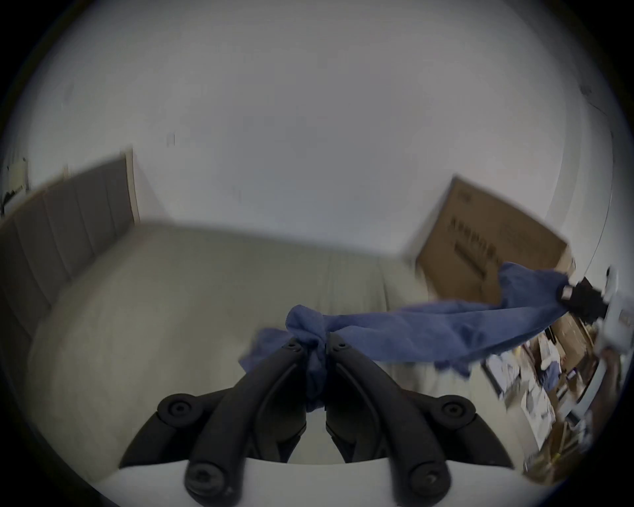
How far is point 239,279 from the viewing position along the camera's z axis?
1.648 feet

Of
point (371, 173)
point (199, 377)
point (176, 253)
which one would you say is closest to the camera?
point (199, 377)

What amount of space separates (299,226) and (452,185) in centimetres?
74.3

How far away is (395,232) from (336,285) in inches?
18.40

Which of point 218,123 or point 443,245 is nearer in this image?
point 218,123

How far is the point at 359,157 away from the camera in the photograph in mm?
651

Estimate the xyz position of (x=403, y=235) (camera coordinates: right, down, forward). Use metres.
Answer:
(0.424, -0.093, 0.864)

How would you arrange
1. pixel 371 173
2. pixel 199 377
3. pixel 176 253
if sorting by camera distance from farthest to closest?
pixel 371 173 > pixel 176 253 > pixel 199 377

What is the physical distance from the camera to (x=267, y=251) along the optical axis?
643 mm

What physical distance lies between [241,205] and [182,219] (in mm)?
292

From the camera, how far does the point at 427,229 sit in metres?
0.849

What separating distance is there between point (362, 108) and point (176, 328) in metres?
0.878

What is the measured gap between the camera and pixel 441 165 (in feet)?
2.164

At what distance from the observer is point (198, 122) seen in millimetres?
516

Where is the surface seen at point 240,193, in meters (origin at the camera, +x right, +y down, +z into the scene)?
(-0.319, -0.252, 0.709)

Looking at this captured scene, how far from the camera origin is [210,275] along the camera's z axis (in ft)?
1.578

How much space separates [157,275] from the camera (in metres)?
0.416

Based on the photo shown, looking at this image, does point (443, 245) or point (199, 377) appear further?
point (443, 245)

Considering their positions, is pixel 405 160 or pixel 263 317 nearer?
pixel 263 317

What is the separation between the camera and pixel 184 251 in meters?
0.532

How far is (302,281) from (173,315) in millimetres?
372

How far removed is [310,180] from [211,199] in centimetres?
43.6

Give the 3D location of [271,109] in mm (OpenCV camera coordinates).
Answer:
(-166, -523, 530)
